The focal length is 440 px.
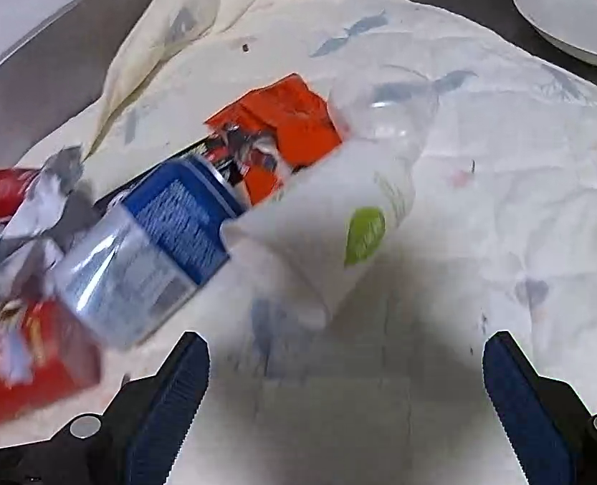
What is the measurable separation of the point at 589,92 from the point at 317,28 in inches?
10.04

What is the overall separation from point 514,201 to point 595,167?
0.067 m

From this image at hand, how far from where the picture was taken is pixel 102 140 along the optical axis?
0.379 meters

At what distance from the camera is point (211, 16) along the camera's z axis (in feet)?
1.362

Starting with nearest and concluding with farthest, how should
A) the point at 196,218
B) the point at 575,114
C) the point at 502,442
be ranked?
the point at 502,442, the point at 196,218, the point at 575,114

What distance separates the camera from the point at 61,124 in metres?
0.398

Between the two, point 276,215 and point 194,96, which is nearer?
point 276,215

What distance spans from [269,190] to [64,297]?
0.139 meters

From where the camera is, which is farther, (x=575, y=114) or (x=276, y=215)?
(x=575, y=114)

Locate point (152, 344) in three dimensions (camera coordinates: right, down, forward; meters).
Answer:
(-0.088, 0.061, 0.249)

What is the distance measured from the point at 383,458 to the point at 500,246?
5.08 inches

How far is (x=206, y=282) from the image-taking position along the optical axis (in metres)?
0.263

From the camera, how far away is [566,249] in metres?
0.211

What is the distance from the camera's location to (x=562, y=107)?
0.868 ft

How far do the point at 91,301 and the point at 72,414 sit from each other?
0.091 meters

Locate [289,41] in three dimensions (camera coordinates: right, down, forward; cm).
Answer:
(-1.2, -19.0, 38.7)

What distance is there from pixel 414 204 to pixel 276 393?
13.4 cm

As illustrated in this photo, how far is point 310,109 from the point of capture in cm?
29.5

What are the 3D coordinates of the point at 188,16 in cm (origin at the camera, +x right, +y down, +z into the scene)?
(-11.5, -22.2, 38.9)

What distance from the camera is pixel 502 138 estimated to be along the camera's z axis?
0.264 metres

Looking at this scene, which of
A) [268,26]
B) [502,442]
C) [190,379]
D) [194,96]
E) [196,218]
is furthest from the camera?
[268,26]

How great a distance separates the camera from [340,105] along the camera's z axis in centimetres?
31.6

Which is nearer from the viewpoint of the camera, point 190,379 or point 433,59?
point 190,379
